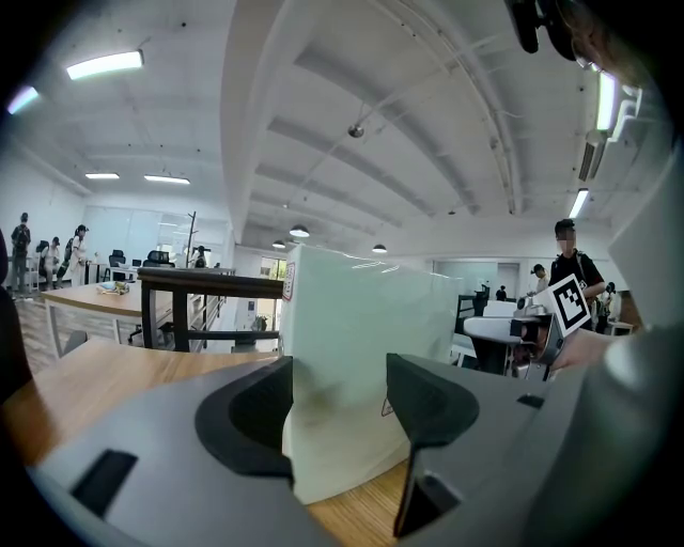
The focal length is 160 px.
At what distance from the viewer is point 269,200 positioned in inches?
191.91

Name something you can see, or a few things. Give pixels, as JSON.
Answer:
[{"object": "box", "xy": [363, 363]}]

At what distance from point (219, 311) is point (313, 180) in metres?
4.031

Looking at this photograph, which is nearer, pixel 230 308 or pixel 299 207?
pixel 230 308

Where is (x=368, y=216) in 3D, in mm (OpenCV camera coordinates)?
(1010, -2298, 5923)

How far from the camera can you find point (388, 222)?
6.023 m

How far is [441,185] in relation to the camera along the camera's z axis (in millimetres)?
3539

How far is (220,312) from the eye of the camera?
8.913ft

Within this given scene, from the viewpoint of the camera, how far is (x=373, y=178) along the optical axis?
3.637 metres

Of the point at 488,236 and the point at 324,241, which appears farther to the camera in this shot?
the point at 324,241

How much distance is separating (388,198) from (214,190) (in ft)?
17.501

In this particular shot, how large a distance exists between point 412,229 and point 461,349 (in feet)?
19.788

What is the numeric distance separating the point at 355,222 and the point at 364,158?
11.344ft

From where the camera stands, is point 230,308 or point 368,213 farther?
point 368,213

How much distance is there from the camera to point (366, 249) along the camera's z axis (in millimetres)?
7691

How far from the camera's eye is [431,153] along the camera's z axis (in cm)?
248.5

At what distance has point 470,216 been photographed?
4.365 meters

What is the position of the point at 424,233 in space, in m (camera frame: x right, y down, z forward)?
(3.143, -1.632, 5.637)
